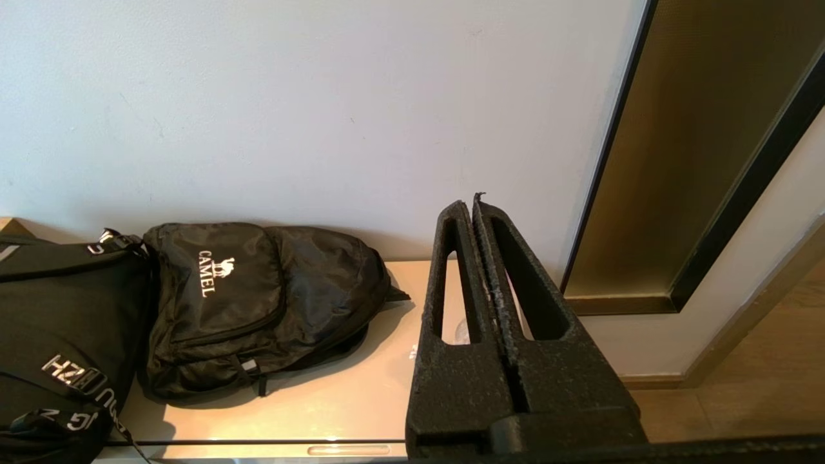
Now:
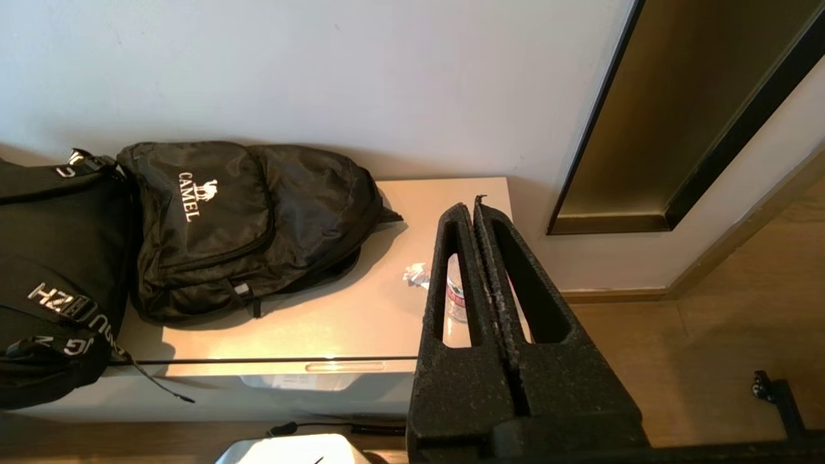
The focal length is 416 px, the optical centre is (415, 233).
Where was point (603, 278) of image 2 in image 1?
[615, 363]
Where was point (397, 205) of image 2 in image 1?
[405, 284]
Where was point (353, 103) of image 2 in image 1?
[365, 189]
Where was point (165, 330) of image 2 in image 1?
[168, 408]
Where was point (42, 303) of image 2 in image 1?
[54, 375]
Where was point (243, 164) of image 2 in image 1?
[260, 243]
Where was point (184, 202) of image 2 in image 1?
[202, 278]
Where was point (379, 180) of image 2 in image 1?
[387, 261]
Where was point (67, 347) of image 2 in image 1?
[71, 421]
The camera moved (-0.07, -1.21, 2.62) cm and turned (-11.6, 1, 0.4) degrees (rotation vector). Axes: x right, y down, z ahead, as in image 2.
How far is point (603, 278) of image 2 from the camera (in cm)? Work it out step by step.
Match in image 1: (615, 363)
Lens distortion: small
With the camera's turn undone = (615, 363) rotated by (11.6, -1, -0.4) degrees = (599, 273)
Shift in y = 273 − 278 = -5 px, too small to triangulate
Depth by eye ≈ 130.1 cm
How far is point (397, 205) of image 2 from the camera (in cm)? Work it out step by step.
Match in image 1: (405, 284)
Lens distortion: small
With the camera's turn undone = (405, 284) rotated by (11.6, -1, -0.4) degrees = (398, 200)
Shift in y = 200 − 205 = -5 px, too small to triangulate
Depth by eye ≈ 76.5 cm
